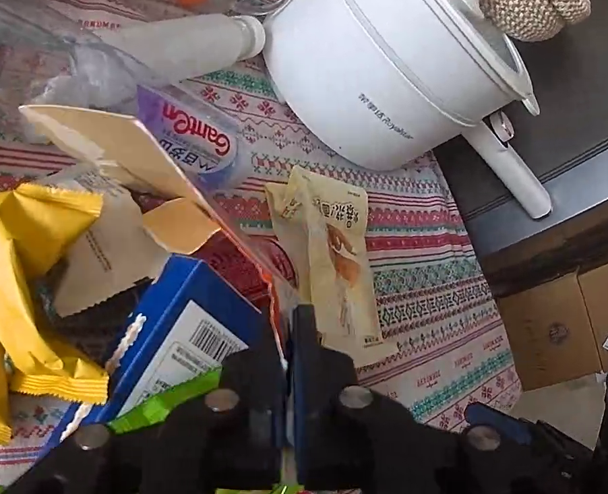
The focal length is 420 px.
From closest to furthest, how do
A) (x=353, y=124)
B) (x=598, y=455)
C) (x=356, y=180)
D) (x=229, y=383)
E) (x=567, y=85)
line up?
(x=229, y=383) → (x=598, y=455) → (x=353, y=124) → (x=356, y=180) → (x=567, y=85)

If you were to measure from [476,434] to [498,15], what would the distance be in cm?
40.2

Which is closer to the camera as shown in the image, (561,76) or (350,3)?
(350,3)

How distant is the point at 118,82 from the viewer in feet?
0.545

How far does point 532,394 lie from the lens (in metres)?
1.256

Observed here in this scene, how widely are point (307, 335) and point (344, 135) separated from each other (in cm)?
26.8

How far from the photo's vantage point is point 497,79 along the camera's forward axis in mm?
269

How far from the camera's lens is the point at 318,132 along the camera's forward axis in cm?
35.2

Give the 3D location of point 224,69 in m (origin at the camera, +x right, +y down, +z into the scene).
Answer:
(-0.068, -0.153, 0.330)

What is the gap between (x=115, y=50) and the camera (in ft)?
0.565

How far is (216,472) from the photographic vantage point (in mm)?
70

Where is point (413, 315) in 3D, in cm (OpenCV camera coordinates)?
(10.4, 6.5, 38.2)

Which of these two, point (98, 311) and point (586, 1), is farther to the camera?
point (586, 1)

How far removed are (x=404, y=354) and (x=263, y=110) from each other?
9.80 inches

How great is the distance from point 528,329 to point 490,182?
75.0cm

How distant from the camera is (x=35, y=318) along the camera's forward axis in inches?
5.08

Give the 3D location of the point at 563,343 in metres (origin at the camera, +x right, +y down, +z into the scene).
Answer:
(0.777, 0.302, 1.043)

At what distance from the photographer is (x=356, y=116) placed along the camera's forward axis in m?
0.326

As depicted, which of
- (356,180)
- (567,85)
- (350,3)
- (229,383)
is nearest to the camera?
(229,383)

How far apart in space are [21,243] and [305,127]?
28.5 centimetres

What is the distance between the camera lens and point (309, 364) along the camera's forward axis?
0.324 feet

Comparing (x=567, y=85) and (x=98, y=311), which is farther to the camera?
(x=567, y=85)

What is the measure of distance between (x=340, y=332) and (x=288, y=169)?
141 mm
